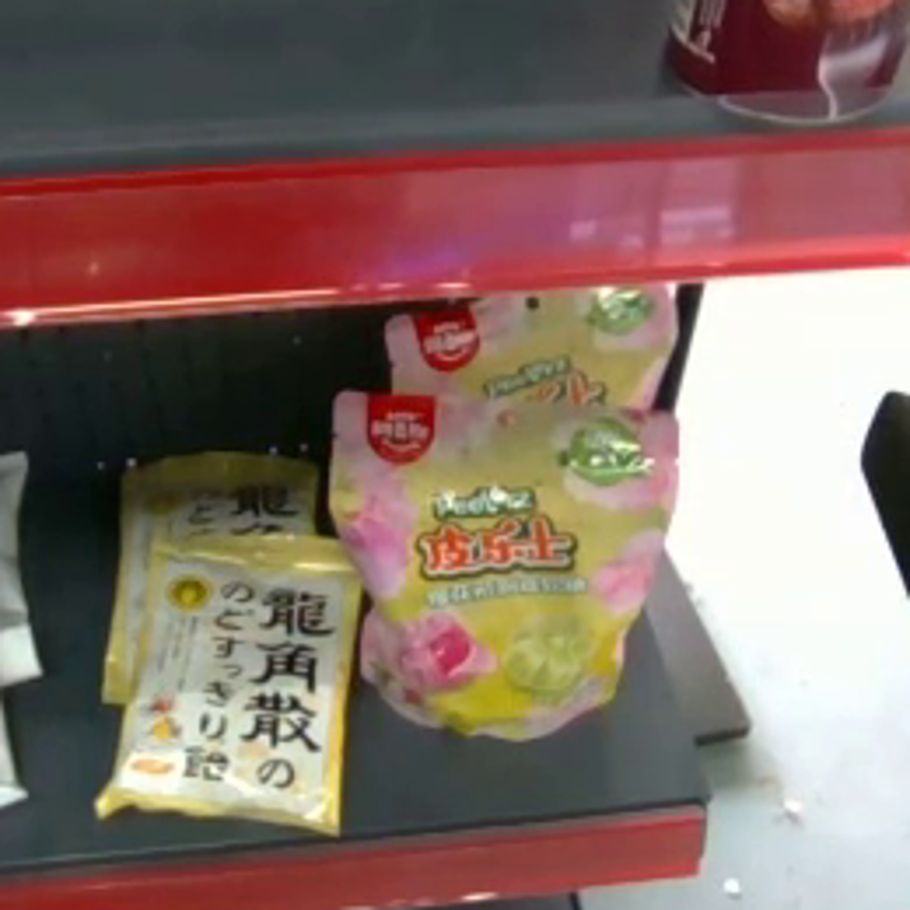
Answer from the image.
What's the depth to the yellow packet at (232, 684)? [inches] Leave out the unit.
26.8

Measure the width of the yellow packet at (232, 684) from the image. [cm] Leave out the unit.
12.2

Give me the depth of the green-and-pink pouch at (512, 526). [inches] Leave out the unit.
23.7

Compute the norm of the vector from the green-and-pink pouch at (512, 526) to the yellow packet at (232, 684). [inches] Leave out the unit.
7.7

